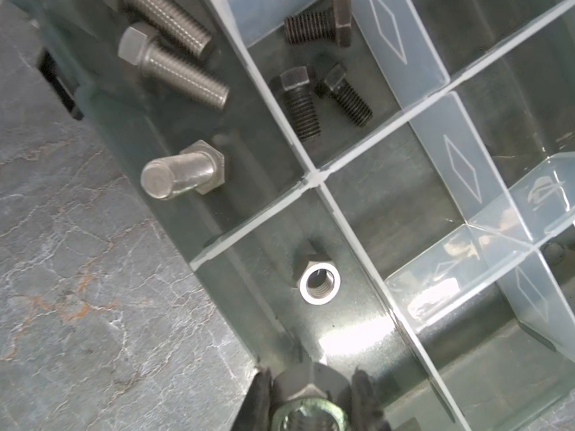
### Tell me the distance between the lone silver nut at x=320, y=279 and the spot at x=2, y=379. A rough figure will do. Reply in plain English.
That's roughly 19 cm.

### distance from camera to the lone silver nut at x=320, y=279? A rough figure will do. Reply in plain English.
Around 17 cm.

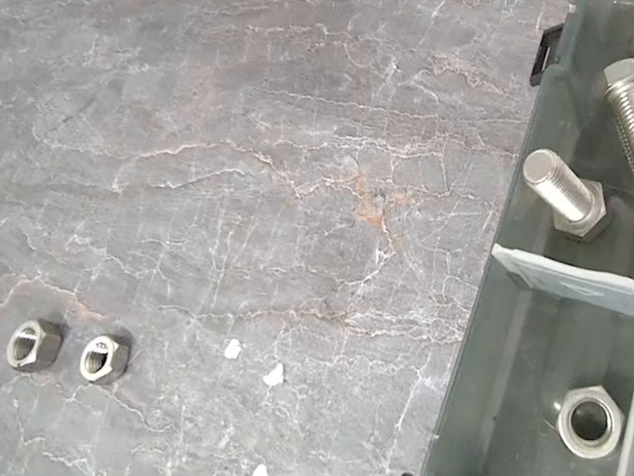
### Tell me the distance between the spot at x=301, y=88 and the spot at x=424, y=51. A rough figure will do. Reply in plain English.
That's roughly 8 cm.

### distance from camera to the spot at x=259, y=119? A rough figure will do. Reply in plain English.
Around 38 cm.

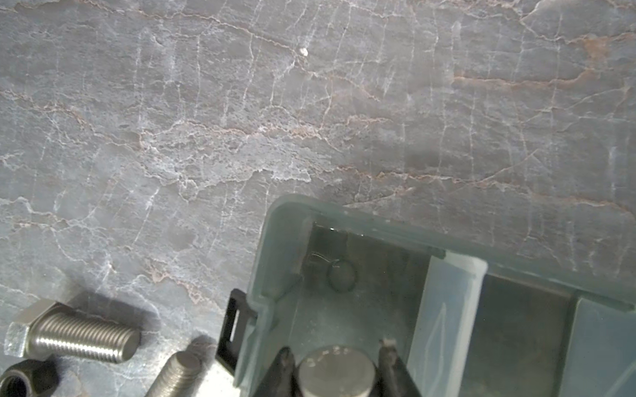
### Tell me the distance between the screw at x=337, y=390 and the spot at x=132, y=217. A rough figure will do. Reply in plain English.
That's roughly 14 cm.

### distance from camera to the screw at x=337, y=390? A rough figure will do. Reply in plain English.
Around 7 cm.

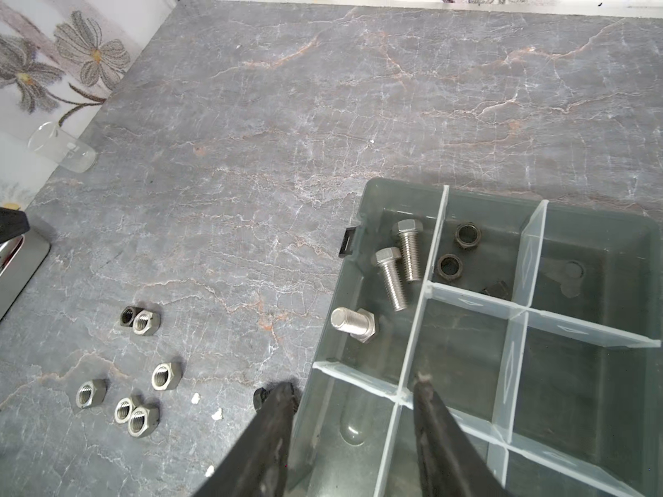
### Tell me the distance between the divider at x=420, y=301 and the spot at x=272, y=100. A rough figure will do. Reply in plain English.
That's roughly 33 cm.

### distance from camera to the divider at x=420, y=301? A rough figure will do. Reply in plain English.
Around 19 cm.

